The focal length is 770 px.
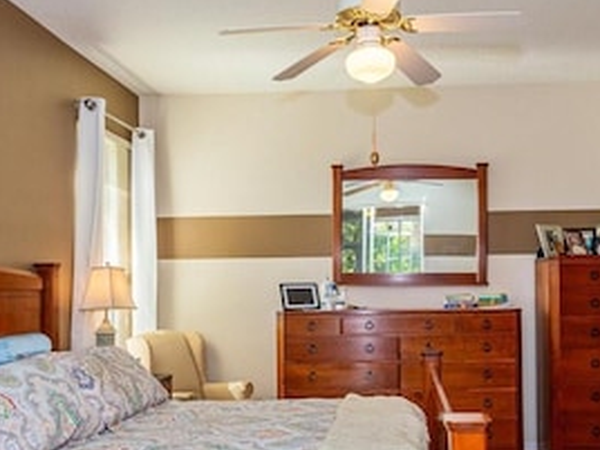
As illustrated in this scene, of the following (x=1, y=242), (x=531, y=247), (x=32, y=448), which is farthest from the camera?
(x=531, y=247)

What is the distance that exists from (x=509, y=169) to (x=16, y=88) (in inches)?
132

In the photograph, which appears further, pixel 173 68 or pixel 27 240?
pixel 173 68

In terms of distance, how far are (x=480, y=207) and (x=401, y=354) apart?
4.11 ft

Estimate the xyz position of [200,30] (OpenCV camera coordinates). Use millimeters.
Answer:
(-537, -1052, 4355)

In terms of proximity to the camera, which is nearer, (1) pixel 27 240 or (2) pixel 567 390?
(1) pixel 27 240

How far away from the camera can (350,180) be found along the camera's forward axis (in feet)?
18.5

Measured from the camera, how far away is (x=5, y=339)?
336 cm

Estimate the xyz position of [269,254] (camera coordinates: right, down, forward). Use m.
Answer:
(-0.22, 0.23, 5.71)

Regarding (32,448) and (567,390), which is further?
(567,390)

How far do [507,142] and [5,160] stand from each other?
343 cm

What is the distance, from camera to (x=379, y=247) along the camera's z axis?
559 centimetres

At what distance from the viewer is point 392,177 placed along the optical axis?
5.57m

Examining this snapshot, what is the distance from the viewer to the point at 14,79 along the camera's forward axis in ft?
12.9

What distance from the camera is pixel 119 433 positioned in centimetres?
295

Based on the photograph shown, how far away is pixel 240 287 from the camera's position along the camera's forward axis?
5.72 metres

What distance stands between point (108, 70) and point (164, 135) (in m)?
0.81

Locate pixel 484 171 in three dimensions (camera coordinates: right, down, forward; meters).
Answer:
(1.32, -0.37, 5.50)

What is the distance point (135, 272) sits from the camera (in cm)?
540

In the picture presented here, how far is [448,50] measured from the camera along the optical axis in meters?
4.71

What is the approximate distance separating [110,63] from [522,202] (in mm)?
2976

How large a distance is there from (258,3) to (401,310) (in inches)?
88.6

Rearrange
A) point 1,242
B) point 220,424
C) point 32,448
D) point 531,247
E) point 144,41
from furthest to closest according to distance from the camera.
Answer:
point 531,247
point 144,41
point 1,242
point 220,424
point 32,448
